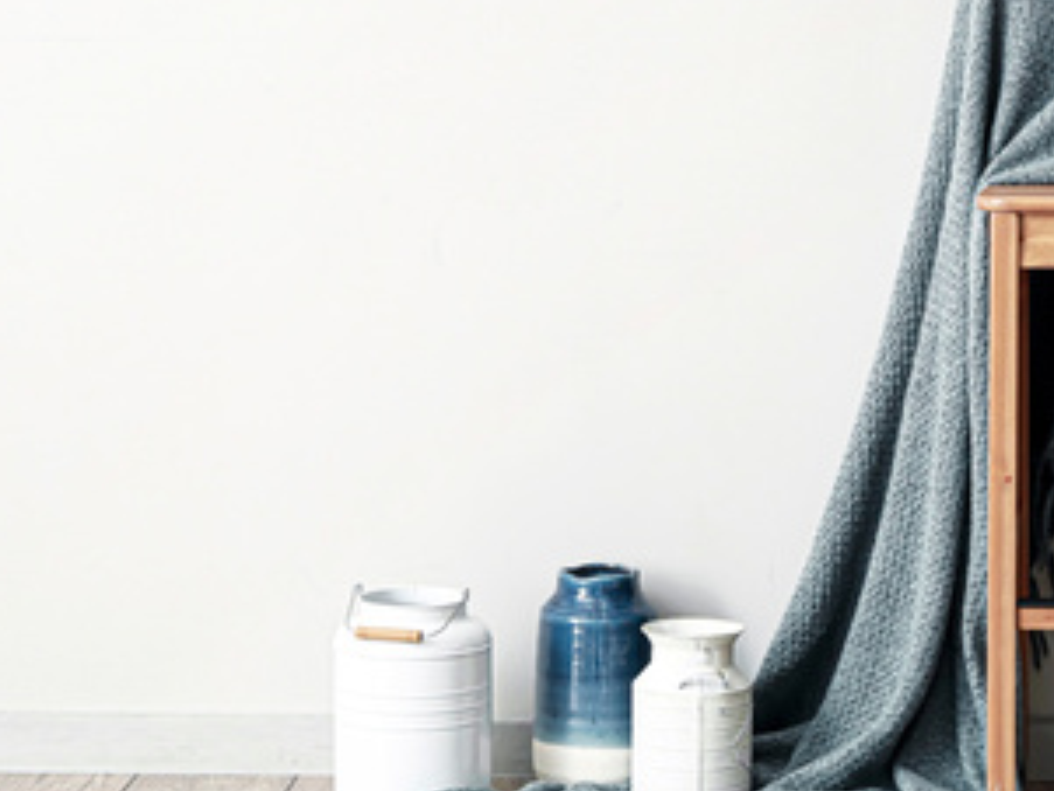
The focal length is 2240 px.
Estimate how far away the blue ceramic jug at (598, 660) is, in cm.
226.2
